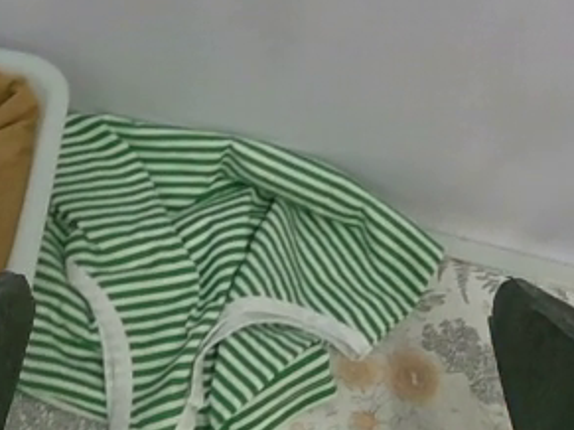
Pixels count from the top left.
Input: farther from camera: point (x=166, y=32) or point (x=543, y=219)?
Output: Point (x=543, y=219)
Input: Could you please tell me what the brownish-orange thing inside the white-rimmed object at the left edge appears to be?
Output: Brown fabric-like material
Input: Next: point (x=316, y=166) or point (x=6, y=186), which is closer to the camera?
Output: Point (x=6, y=186)
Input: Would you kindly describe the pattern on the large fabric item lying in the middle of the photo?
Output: Green and white stripes
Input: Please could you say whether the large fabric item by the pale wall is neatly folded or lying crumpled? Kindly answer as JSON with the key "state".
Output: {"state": "crumpled"}
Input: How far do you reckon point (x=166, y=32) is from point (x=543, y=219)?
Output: 0.334 m
